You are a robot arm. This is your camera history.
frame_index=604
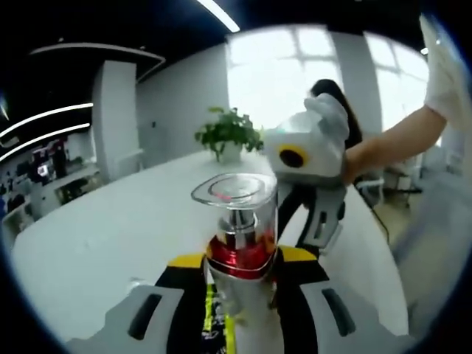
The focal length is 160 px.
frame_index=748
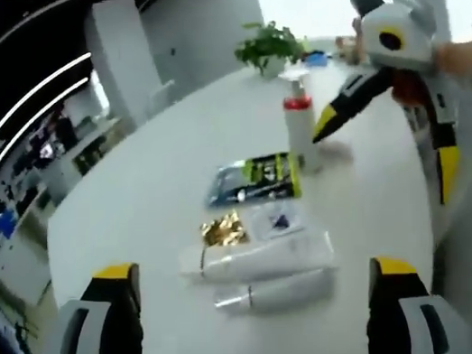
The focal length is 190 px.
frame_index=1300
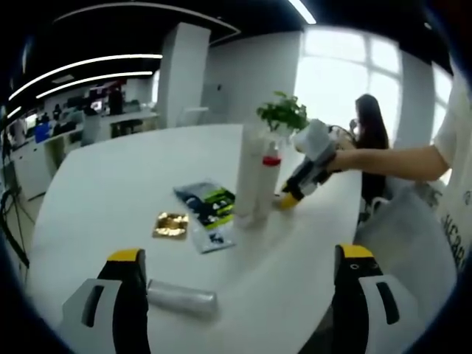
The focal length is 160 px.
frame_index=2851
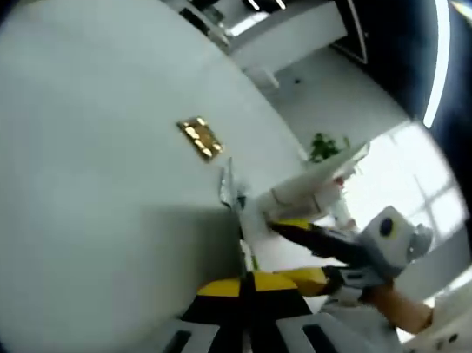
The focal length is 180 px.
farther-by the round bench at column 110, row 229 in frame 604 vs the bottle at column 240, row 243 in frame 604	0.22 m
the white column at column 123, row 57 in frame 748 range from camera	2.03 m
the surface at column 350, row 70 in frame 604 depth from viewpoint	1.51 m
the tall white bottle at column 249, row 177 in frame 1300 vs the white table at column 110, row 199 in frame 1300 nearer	the tall white bottle
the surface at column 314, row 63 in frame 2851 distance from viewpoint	2.93 m
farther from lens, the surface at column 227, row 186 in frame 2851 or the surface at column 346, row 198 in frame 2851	the surface at column 346, row 198 in frame 2851
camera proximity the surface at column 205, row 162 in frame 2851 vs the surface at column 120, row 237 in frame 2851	the surface at column 120, row 237 in frame 2851
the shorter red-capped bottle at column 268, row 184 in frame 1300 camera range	0.28 m
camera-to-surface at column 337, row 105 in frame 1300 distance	1.86 m
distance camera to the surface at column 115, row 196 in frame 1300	0.30 m
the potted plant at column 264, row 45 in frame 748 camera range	0.81 m
